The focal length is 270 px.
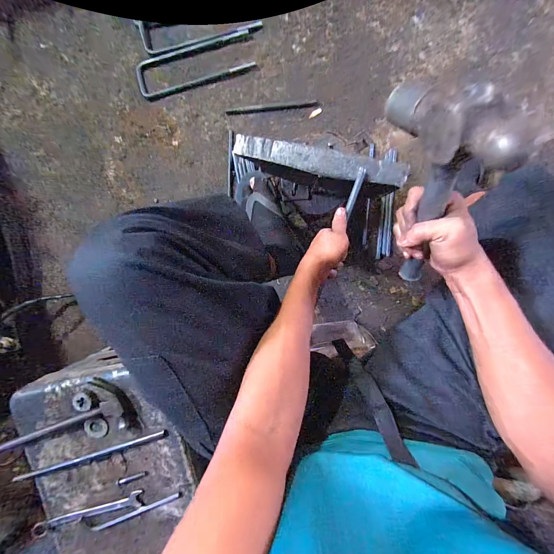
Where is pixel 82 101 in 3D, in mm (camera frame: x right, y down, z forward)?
(-616, -555, 854)

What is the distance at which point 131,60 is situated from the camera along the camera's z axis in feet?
2.73

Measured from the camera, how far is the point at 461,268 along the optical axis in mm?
309

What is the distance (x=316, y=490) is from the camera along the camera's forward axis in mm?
242

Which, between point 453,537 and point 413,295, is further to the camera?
point 413,295

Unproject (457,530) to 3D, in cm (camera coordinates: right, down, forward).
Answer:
(14.5, 20.4, 21.7)

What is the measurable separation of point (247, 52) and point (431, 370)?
976 millimetres

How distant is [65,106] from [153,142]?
30.5 cm

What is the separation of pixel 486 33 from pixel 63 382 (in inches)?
54.30

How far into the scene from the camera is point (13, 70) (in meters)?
0.84

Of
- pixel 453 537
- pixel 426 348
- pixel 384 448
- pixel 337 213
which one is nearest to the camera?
pixel 453 537

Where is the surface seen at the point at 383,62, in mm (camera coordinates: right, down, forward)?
(312, -629, 792)

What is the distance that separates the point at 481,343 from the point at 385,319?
20.31 inches

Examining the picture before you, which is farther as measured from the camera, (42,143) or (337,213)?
(42,143)

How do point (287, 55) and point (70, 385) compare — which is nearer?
point (70, 385)

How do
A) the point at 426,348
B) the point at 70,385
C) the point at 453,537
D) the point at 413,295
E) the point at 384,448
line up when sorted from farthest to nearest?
the point at 413,295, the point at 70,385, the point at 426,348, the point at 384,448, the point at 453,537

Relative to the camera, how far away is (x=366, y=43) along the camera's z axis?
796 millimetres

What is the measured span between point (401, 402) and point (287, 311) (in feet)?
0.69

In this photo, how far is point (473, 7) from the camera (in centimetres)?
78.0

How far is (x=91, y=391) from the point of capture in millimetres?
494

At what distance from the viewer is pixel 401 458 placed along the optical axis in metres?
0.30

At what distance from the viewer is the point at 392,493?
0.824 ft

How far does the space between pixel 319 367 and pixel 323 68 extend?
0.86m
